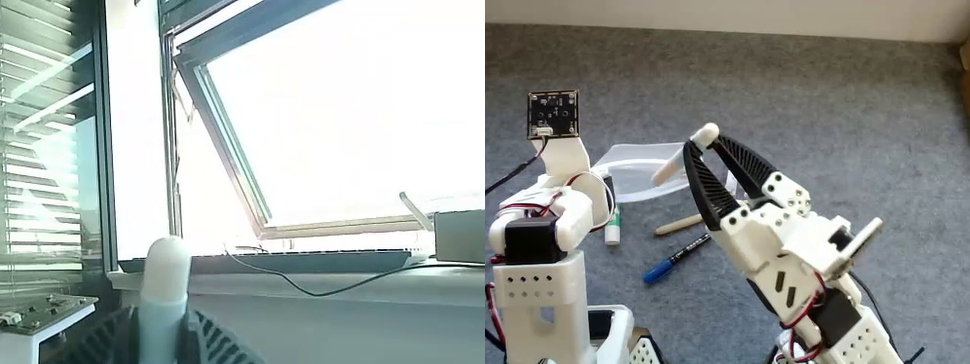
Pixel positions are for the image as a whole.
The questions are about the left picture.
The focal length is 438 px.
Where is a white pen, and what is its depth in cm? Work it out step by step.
Location: (159, 321)
Edge pixels: (137, 349), (177, 355)
Apparent size = √((177 − 137)² + (355 − 349)²) = 40 px
Real size ≈ 1.1 cm
Depth = focal length × real size ÷ apparent size = 438 × 1.1 ÷ 40 = 12.0 cm
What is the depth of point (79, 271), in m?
0.792
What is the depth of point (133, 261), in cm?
70.6
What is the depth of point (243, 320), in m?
0.610
